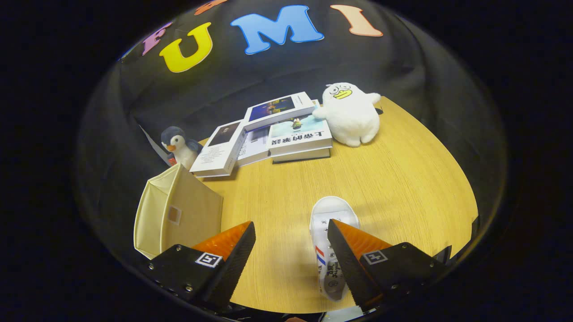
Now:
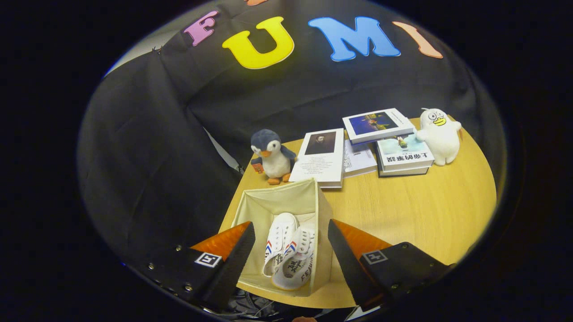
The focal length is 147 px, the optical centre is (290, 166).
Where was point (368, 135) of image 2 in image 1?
[260, 120]
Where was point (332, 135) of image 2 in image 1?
[236, 126]
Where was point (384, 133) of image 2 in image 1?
[277, 116]
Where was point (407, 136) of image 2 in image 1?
[306, 116]
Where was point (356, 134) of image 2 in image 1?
[249, 120]
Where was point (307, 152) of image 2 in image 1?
[210, 143]
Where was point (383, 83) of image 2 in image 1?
[299, 69]
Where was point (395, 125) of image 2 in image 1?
[292, 107]
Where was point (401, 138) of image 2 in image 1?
[298, 120]
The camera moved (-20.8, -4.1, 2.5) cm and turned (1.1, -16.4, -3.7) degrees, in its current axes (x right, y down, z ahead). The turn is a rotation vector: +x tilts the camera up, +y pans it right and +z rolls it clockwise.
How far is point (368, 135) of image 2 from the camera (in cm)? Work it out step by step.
In image 1: (260, 120)
Lens distortion: too large to triangulate
Depth ≈ 41.5 cm
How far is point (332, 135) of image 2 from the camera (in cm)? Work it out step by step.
In image 1: (236, 126)
Lens distortion: too large to triangulate
Depth ≈ 55.0 cm
